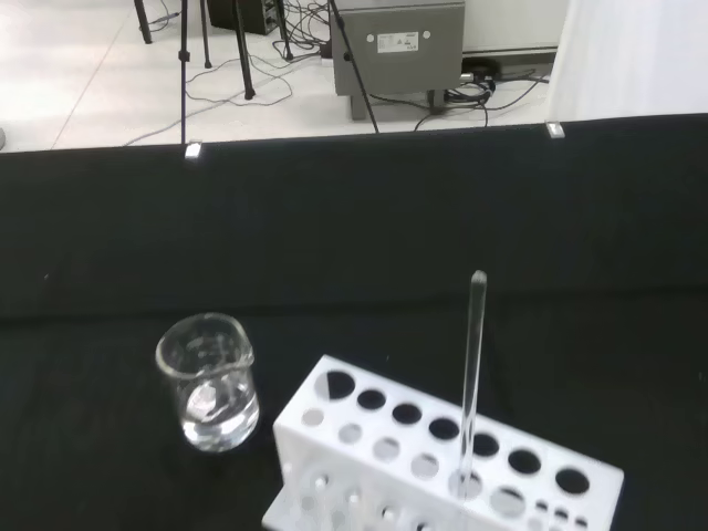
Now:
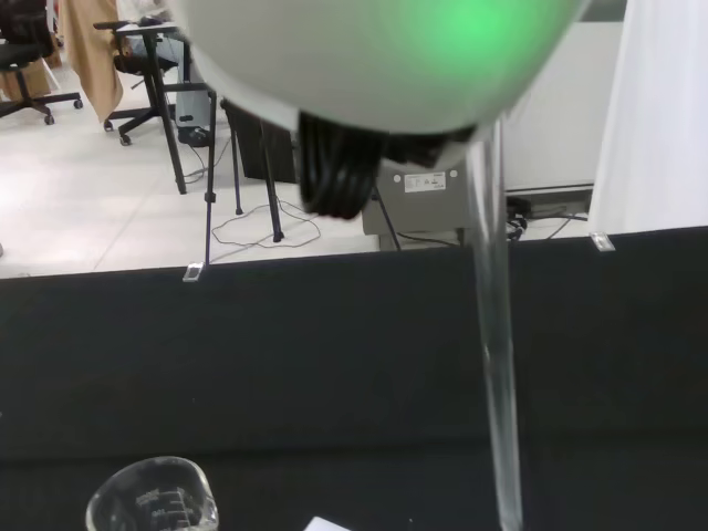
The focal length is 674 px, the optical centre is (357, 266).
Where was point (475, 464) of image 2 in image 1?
[437, 317]
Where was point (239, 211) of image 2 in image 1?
[208, 65]
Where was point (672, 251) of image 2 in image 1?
[613, 139]
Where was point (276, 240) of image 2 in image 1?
[247, 97]
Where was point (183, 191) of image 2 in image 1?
[148, 41]
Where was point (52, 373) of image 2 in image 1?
[85, 241]
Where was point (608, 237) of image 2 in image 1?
[561, 124]
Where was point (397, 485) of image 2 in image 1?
[378, 333]
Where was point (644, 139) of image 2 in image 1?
[609, 16]
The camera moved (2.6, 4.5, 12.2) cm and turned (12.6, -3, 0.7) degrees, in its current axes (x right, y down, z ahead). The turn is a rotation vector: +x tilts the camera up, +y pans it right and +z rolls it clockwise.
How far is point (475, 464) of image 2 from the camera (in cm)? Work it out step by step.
Match in image 1: (437, 317)
Lens distortion: small
With the camera's turn undone = (437, 317) rotated by (-12.6, 3, -0.7) degrees = (479, 471)
Shift in y = 471 - 464 = 7 px, too small to triangulate
Estimated depth ≈ 52.0 cm
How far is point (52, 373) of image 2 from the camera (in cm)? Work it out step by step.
Match in image 1: (85, 241)
Lens distortion: small
With the camera's turn undone = (85, 241) rotated by (-12.6, 3, -0.7) degrees = (122, 393)
Shift in x = 122 - 52 = 70 px
Pixels from centre = 122 - 357 = -235 px
Depth = (focal length * move right - pixels from centre * move ahead) / shift = (674 * 2.6 - (-235) * 12.2) / 70 = (1752.4 - (-2867)) / 70 = 4619.4 / 70 = 66.0 cm
